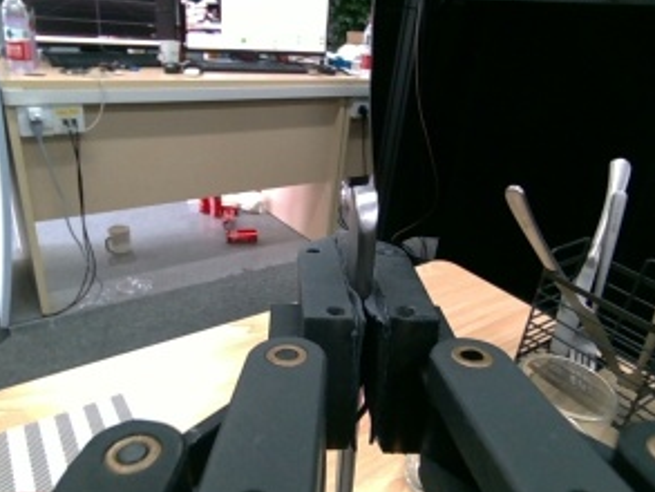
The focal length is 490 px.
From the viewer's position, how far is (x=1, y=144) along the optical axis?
1.30 m

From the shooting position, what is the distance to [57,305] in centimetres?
159.2

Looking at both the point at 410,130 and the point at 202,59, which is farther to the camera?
the point at 202,59

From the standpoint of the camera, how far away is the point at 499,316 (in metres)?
0.60

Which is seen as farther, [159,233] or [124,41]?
[159,233]

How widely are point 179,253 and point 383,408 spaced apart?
6.732ft

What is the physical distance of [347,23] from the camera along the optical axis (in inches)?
87.98

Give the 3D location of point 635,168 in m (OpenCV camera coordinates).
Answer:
(0.700, -0.175, 1.131)

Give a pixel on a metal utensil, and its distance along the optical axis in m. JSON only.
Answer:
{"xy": [363, 222], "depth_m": 0.088}

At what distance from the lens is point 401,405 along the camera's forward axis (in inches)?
3.24

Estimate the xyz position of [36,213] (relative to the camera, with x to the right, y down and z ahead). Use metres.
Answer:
(-0.874, -0.098, 1.417)

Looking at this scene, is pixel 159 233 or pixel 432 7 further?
pixel 159 233

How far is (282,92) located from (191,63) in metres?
0.35

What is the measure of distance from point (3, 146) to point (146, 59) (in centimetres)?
62.9

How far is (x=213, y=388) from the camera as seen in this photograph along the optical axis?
44.2 centimetres

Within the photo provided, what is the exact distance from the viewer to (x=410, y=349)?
0.262 ft

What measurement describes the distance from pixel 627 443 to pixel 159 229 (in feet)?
7.58

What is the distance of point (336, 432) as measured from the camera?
0.08 metres
